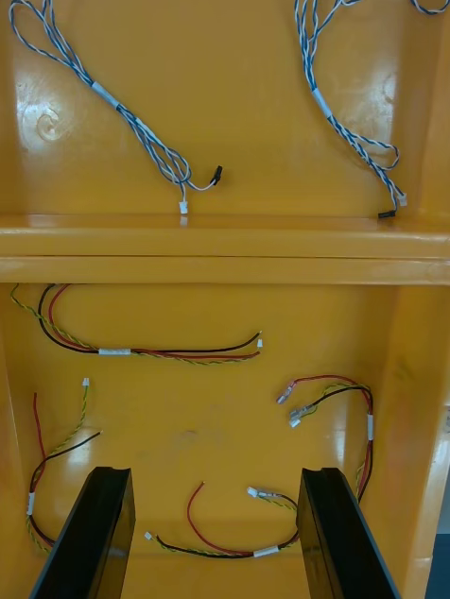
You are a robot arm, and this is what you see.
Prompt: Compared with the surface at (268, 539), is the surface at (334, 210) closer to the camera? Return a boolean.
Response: true

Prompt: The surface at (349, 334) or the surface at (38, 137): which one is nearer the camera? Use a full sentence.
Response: Looking at the surface at (349, 334) and the surface at (38, 137), what sits nearer the lens is the surface at (38, 137).

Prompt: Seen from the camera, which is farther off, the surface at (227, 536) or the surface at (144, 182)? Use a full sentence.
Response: Between the surface at (227, 536) and the surface at (144, 182), the object deeper in the scene is the surface at (227, 536).

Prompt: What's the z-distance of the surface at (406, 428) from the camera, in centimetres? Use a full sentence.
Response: Relative to the camera, the surface at (406, 428) sits at a depth of 27.7 cm.

